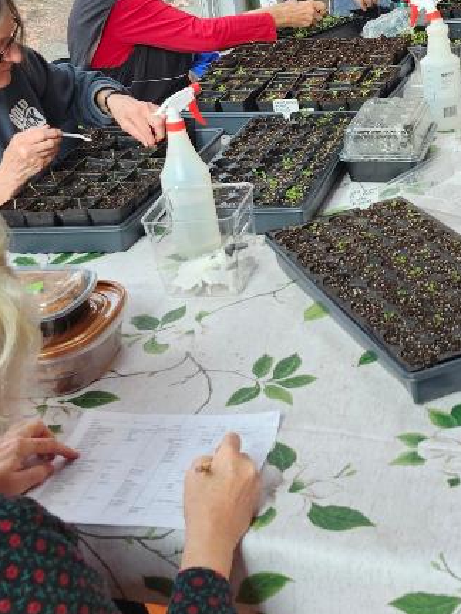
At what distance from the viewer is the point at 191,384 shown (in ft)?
4.54

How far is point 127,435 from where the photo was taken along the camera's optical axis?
1313mm

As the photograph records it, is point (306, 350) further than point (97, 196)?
No

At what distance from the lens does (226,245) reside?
168 cm

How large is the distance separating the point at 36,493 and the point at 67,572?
36 centimetres

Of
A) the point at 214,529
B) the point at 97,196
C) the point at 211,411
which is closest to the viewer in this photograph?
the point at 214,529

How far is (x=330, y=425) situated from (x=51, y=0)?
310 centimetres

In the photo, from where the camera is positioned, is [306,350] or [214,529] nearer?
[214,529]

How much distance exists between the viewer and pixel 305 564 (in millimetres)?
1078

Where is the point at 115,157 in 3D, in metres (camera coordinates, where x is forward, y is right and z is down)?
(2.11, -0.25, -0.33)

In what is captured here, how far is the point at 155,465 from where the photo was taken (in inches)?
49.0

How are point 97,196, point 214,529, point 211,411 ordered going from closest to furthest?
1. point 214,529
2. point 211,411
3. point 97,196

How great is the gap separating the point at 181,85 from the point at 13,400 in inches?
79.4

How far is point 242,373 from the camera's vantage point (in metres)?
1.38

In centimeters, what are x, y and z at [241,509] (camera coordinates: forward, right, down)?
(111, 2, 22)

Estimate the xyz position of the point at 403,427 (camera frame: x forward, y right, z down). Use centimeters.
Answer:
(121, 22, 15)

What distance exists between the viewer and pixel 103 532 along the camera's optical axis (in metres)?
1.17

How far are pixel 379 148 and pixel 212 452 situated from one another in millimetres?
911

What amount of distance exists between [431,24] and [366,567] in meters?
1.36

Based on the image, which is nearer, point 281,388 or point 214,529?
point 214,529

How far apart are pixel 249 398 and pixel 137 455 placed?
6.6 inches

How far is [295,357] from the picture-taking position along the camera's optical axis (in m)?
1.39

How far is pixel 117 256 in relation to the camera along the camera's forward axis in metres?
1.80
